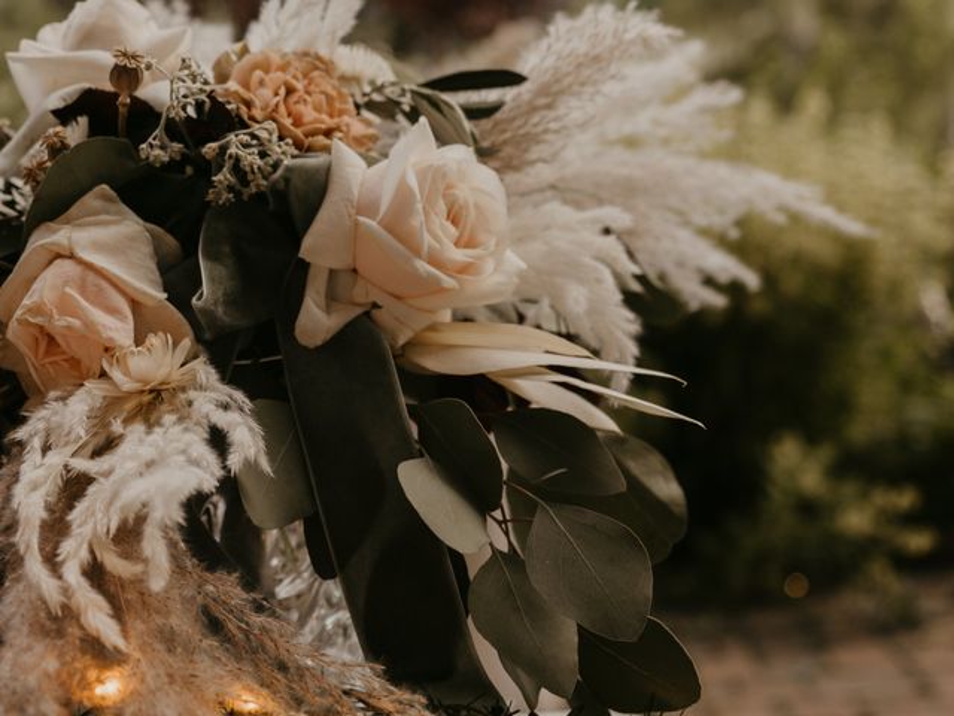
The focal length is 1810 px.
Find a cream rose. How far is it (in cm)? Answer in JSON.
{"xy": [406, 239], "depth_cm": 67.3}
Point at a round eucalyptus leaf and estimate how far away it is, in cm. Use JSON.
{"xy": [523, 624], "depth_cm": 66.1}
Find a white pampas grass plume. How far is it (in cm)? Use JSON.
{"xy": [631, 172], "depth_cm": 83.3}
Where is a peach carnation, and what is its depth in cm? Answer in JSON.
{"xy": [298, 100], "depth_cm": 72.3}
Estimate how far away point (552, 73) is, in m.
0.780
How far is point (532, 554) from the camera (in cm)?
66.5
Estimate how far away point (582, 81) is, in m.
0.780
